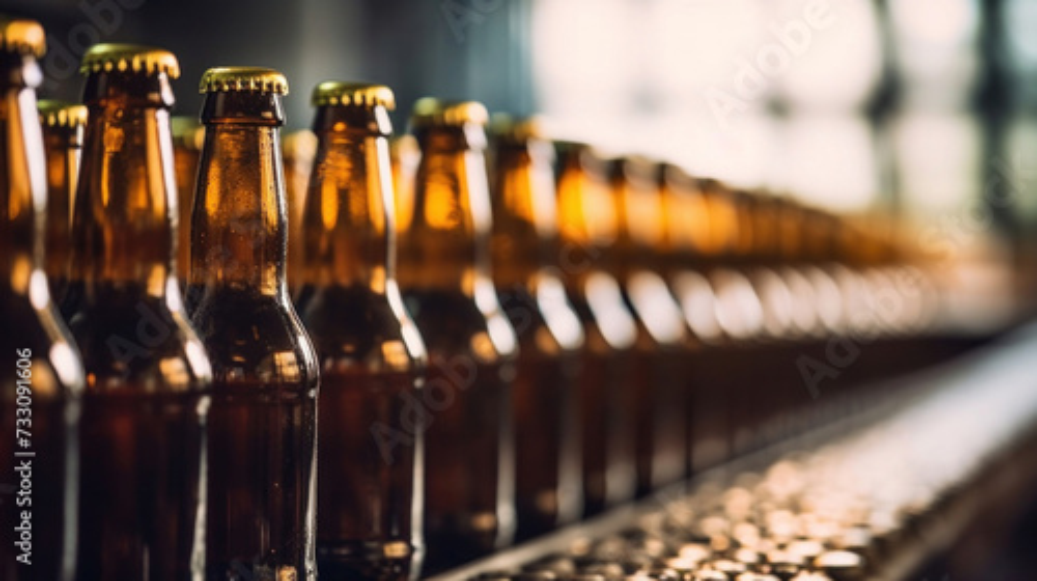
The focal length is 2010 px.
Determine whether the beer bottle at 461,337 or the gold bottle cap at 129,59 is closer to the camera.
Going with the gold bottle cap.
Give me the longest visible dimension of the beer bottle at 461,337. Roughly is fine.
21 cm.
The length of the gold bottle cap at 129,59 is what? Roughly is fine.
close to 3 cm
